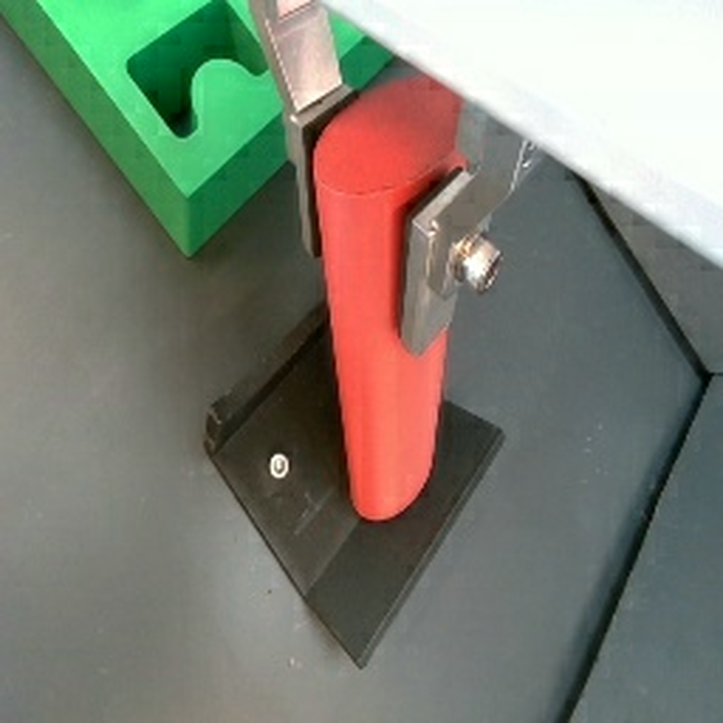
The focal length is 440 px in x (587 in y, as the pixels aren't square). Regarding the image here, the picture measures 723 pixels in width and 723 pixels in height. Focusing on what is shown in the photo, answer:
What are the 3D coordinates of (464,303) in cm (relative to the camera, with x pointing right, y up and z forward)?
(7.6, 2.9, 30.0)

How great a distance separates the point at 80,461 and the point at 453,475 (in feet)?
0.607

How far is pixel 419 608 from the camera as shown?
0.808ft

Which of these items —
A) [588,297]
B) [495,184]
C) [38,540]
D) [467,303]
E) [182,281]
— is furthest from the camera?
[588,297]

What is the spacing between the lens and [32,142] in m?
0.229

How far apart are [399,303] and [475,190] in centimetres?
4.1

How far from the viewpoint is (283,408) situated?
0.777 ft

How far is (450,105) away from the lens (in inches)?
4.90

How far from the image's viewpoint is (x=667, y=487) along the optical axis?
0.314m

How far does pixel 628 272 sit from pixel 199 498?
1.160 feet

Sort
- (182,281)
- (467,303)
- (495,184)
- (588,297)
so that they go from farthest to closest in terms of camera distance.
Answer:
(588,297) > (467,303) > (182,281) > (495,184)

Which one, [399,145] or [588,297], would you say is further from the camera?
[588,297]

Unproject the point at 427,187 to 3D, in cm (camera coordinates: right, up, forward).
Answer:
(1.9, 3.4, 11.4)

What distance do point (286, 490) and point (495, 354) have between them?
0.522 feet

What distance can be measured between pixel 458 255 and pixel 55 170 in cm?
22.8

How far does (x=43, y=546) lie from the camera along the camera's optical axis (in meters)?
0.195

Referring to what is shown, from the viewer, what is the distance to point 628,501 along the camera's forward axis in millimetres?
313

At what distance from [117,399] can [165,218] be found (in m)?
0.075

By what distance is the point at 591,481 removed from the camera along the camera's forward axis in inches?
12.02

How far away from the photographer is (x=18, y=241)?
0.217 m

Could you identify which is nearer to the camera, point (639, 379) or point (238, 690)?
point (238, 690)

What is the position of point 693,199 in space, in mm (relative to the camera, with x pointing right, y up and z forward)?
(44, 16, 57)
